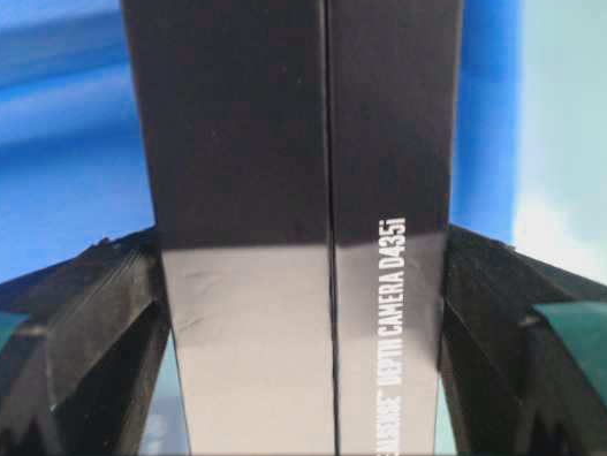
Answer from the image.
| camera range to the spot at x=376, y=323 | 13.9 centimetres |
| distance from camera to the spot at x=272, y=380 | 14.2 centimetres |
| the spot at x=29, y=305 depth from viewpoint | 10.6 centimetres |
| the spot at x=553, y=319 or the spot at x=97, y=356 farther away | the spot at x=97, y=356 |
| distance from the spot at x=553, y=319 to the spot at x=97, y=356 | 7.0 centimetres |
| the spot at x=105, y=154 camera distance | 22.6 centimetres |
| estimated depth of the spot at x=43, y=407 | 9.9 centimetres |
